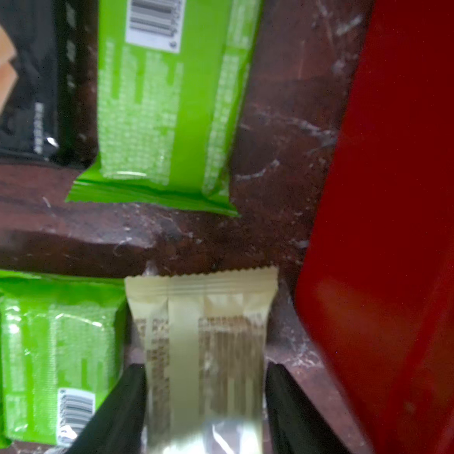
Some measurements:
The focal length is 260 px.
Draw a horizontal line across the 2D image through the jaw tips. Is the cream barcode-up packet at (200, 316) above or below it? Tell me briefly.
The cream barcode-up packet at (200, 316) appears above the jaw tips in the 2D image.
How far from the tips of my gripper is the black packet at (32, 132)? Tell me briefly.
The gap between the jaw tips and the black packet at (32, 132) is about 93mm.
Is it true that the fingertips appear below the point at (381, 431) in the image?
No.
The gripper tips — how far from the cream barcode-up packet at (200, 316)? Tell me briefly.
The straight-line distance between the gripper tips and the cream barcode-up packet at (200, 316) is 31mm.
